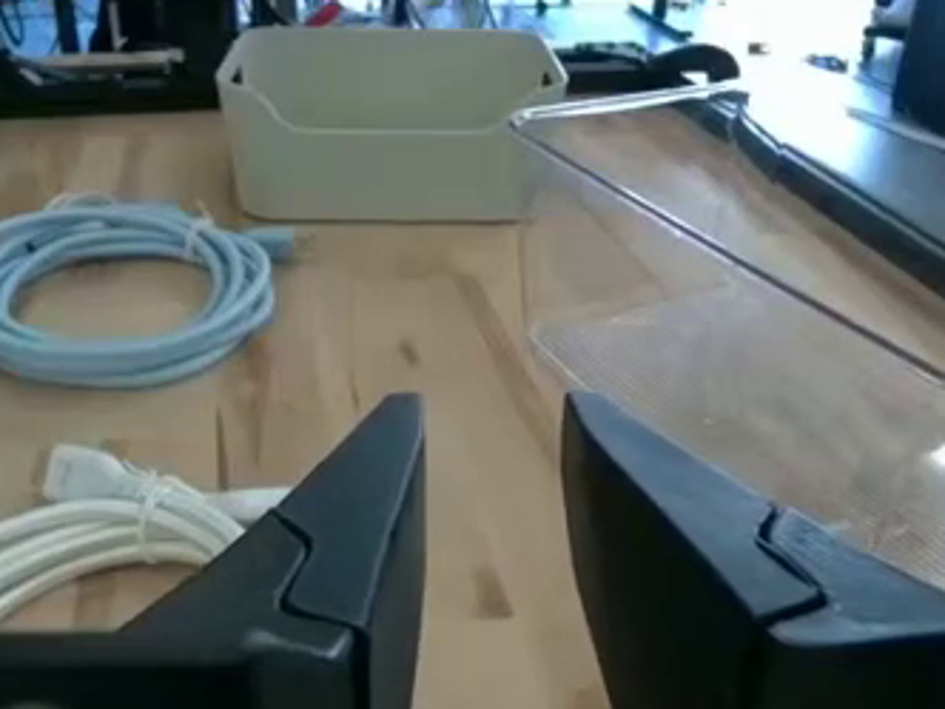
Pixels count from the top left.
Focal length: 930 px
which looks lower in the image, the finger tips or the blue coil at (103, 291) The finger tips
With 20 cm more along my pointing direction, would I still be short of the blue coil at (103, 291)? Yep
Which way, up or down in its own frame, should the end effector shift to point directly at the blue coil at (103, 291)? down
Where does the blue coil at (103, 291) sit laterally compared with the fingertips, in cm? left 17.0
